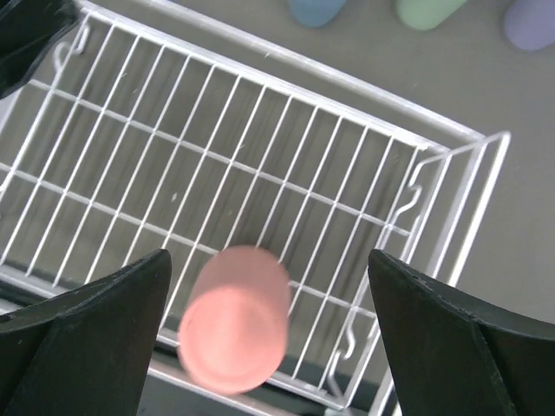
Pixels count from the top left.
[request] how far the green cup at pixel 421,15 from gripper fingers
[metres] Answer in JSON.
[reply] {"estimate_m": 0.343}
